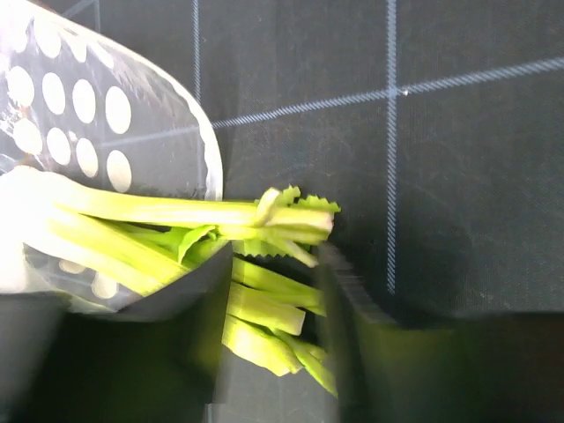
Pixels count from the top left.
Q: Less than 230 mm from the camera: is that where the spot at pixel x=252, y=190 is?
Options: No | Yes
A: Yes
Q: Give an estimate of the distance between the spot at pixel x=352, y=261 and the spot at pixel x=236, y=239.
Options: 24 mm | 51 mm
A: 51 mm
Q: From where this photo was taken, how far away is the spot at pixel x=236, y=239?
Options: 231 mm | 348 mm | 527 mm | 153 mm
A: 153 mm
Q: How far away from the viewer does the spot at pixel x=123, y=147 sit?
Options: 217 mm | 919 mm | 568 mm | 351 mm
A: 217 mm
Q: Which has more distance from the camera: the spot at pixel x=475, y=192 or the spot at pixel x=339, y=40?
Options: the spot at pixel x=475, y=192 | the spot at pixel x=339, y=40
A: the spot at pixel x=339, y=40
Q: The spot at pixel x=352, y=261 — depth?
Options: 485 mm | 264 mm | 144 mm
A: 144 mm
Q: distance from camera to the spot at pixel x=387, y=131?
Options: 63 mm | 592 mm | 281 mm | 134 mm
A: 134 mm
